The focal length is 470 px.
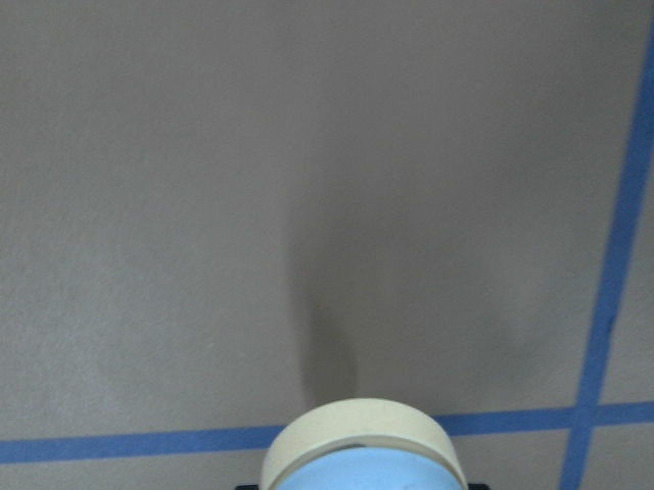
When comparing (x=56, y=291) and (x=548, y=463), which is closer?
(x=56, y=291)

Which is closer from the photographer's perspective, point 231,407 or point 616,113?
point 616,113

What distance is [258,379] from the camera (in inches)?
8.08

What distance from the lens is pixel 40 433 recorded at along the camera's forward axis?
207 mm

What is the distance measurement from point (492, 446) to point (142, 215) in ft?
0.607

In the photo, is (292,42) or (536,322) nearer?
(292,42)

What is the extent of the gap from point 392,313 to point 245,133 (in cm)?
9.4

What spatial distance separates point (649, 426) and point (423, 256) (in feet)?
0.466

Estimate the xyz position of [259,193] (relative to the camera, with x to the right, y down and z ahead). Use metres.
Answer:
(-0.026, -0.021, 0.184)

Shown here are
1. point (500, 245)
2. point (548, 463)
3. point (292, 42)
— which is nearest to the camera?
point (292, 42)

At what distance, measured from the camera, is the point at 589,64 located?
17.8 cm

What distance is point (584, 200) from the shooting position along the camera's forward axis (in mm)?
193

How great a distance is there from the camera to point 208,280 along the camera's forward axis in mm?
192

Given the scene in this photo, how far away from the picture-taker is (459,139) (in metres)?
0.183

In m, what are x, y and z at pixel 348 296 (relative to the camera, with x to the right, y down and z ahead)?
(0.009, 0.021, 0.196)

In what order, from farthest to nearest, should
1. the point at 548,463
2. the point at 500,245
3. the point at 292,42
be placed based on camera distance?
1. the point at 548,463
2. the point at 500,245
3. the point at 292,42

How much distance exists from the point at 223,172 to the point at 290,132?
0.098ft

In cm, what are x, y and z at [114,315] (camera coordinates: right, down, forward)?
(-8.7, 2.8, 19.4)

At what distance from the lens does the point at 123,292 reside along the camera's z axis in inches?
7.53

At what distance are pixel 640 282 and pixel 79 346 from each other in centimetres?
23.9

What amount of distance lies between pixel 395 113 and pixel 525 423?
152mm

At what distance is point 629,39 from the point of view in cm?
17.8

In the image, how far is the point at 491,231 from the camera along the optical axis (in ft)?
0.635
